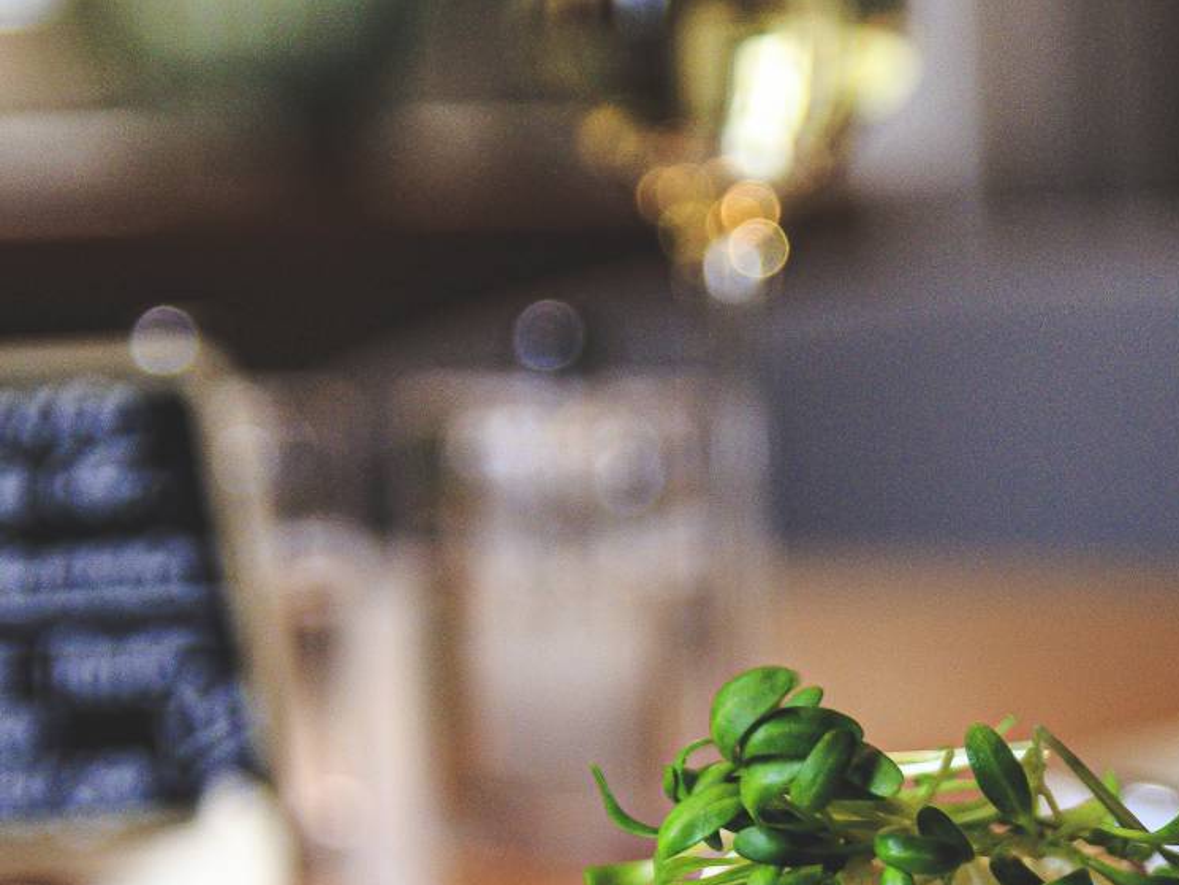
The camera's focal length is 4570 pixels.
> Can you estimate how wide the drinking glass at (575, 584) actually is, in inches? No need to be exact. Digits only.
3
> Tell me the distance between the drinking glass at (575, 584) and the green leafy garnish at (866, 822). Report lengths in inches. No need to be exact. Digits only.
17
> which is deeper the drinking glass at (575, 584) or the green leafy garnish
drinking glass
